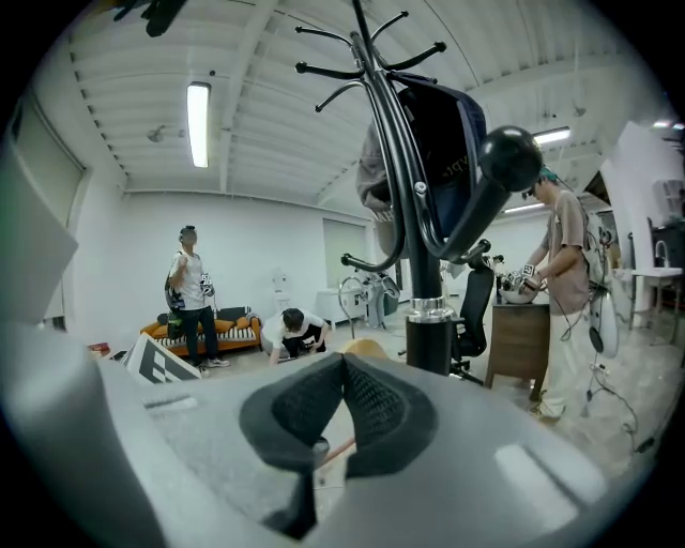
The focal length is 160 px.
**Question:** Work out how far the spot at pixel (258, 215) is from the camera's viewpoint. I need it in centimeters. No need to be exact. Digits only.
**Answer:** 290

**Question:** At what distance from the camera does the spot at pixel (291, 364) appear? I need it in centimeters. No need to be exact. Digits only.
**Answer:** 9

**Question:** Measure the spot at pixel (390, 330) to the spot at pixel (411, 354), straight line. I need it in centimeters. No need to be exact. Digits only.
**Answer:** 310

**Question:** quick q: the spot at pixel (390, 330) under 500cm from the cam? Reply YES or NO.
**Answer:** YES.

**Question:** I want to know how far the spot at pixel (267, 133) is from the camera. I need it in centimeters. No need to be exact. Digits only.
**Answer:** 160

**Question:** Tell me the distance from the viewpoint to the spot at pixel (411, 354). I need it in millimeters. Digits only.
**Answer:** 161

